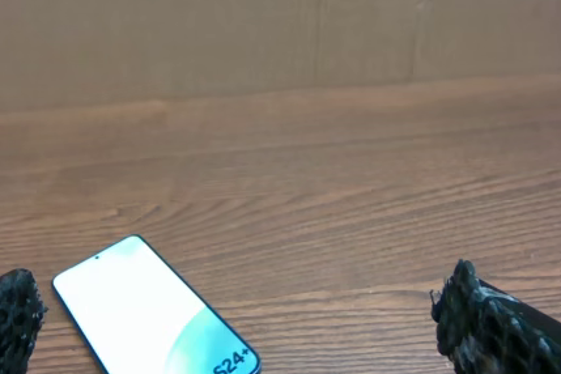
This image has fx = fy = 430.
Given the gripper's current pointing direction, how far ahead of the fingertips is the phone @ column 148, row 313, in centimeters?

13

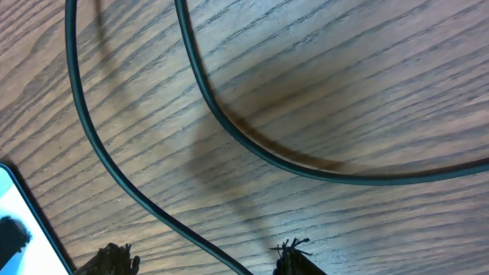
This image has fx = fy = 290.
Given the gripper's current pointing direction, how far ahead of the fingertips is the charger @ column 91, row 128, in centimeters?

6

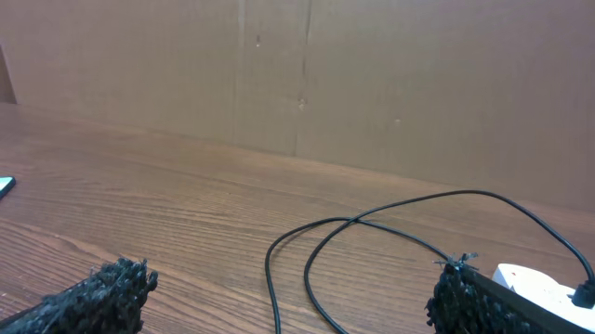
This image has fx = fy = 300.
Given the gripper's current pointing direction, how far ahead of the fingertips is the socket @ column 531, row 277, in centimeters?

18

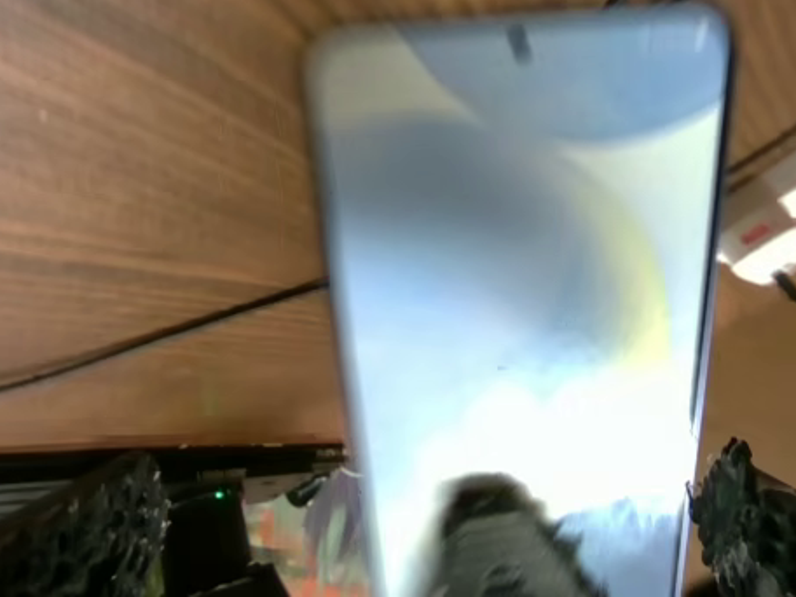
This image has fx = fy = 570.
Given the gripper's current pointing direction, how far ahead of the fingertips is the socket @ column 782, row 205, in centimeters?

29

